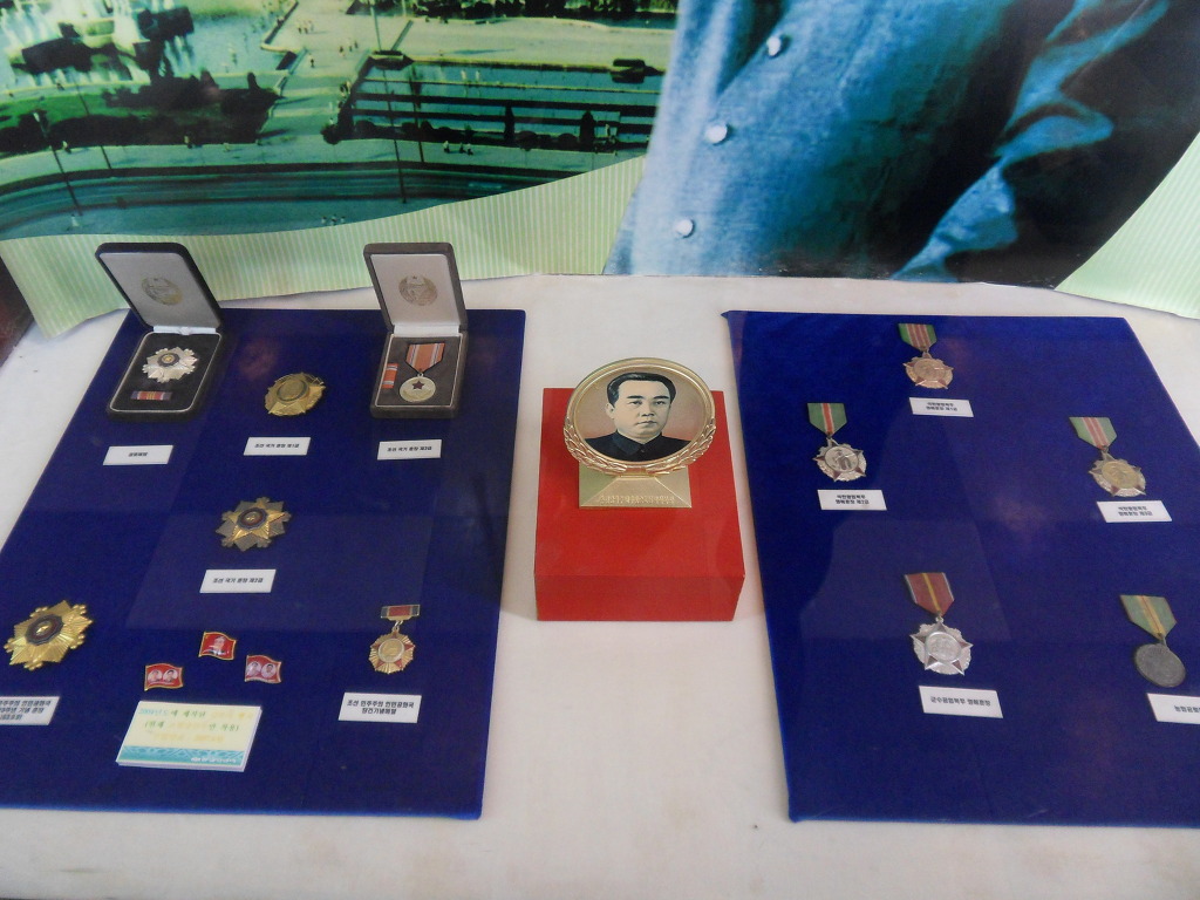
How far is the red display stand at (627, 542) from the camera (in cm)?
71.1
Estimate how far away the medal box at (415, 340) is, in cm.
79.8
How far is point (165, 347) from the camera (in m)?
0.752
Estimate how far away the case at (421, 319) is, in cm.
79.8
